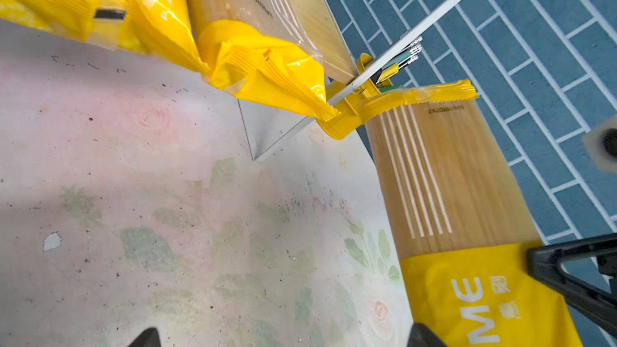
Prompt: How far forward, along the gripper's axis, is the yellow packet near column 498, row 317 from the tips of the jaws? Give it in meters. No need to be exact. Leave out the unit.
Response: 0.05

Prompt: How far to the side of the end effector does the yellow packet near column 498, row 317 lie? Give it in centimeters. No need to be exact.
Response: right by 12

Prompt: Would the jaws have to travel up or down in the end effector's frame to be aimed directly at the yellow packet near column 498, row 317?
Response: down

